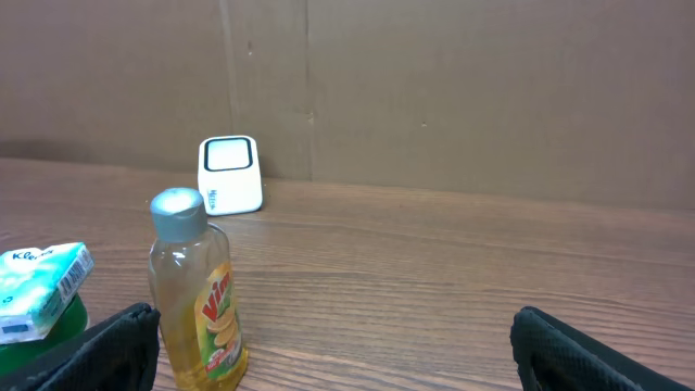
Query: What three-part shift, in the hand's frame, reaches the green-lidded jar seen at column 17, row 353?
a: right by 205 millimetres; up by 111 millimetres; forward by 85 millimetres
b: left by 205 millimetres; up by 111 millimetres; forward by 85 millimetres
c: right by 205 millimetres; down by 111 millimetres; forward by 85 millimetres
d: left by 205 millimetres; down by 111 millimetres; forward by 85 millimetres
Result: d
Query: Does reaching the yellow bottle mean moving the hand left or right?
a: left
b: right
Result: a
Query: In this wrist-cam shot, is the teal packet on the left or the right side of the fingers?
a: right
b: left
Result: b
